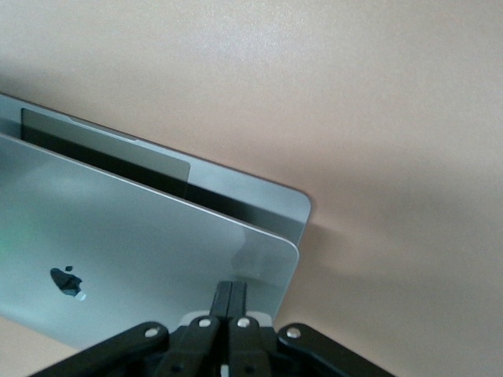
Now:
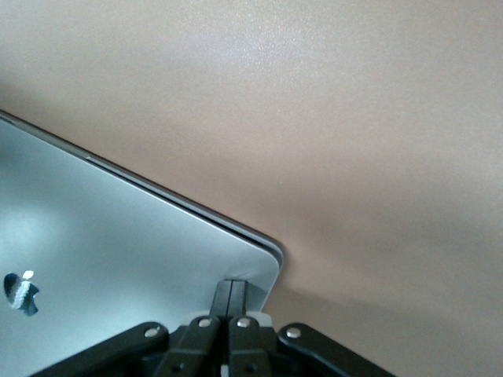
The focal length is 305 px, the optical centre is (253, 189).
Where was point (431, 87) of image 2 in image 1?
[418, 47]
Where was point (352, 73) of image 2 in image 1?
[352, 43]
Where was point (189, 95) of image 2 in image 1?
[217, 78]
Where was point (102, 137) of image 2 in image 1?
[145, 123]
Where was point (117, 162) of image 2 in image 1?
[160, 143]
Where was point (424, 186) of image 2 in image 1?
[420, 130]
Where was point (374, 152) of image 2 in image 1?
[376, 107]
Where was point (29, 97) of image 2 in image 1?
[79, 97]
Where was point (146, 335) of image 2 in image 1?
on the gripper
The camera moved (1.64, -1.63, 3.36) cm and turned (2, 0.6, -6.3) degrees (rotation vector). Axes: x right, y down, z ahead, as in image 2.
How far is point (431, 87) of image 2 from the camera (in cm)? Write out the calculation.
Same point in image 1: (418, 47)
Lens distortion: small
Corrected for the turn = (418, 47) rotated by (-2, -0.6, 6.3) degrees = (425, 79)
Shift in y = 79 - 87 = -8 px, too small to triangulate
Depth by eye ≈ 13.4 cm
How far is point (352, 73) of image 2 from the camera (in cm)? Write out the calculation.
Same point in image 1: (352, 43)
Lens distortion: small
Corrected for the turn = (352, 43) rotated by (-2, -0.6, 6.3) degrees = (362, 68)
Shift in x = 362 - 352 = 10 px
Pixels from centre = 362 - 253 = 109 px
Depth = (focal length * move right - pixels from centre * move ahead) / shift = (305 * 1.64 - 109 * 3.36) / 10 = (500.2 - 366.24) / 10 = 133.96 / 10 = 13.4 cm
